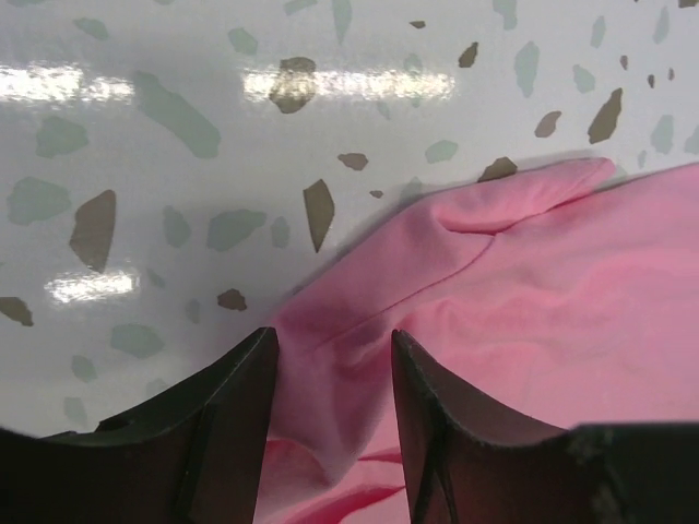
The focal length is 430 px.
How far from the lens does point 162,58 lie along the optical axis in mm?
126

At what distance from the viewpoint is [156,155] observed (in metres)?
0.13

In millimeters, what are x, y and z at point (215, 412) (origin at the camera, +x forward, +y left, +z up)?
(80, 27, -28)

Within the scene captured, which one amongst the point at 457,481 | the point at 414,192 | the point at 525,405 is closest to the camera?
the point at 457,481

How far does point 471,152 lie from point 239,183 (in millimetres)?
91

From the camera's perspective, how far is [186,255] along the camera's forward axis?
14.7cm

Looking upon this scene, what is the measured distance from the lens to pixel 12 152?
12.1 cm

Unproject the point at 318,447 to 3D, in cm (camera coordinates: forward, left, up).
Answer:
(15.6, 1.4, -6.7)

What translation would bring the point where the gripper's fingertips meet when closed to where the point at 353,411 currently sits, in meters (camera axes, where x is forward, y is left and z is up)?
(0.012, -0.007, -0.030)

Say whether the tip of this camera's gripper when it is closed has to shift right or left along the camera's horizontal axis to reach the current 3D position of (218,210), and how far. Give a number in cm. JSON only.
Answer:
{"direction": "left", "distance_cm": 3.9}

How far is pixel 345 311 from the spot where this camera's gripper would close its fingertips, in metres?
0.01

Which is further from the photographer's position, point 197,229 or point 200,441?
point 197,229

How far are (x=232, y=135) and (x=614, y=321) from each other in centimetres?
22.1

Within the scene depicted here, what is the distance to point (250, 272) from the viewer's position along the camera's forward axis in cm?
15.7

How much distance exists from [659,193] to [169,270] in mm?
228

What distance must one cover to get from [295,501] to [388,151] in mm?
141

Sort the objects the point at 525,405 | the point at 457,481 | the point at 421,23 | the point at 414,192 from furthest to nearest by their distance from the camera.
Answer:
the point at 525,405
the point at 414,192
the point at 421,23
the point at 457,481

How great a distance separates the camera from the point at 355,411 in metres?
0.16

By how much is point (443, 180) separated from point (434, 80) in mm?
38

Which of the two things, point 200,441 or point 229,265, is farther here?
point 229,265

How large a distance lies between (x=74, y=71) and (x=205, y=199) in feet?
0.16

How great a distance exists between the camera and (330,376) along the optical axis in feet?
0.52

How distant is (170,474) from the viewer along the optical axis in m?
0.06

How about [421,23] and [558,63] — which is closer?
[421,23]

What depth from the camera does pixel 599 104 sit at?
0.18 meters

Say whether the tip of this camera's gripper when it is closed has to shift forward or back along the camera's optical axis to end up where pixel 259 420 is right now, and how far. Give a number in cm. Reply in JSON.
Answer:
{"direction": "back", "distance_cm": 3.0}

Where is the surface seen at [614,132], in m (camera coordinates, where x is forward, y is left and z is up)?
(0.192, -0.117, 0.060)
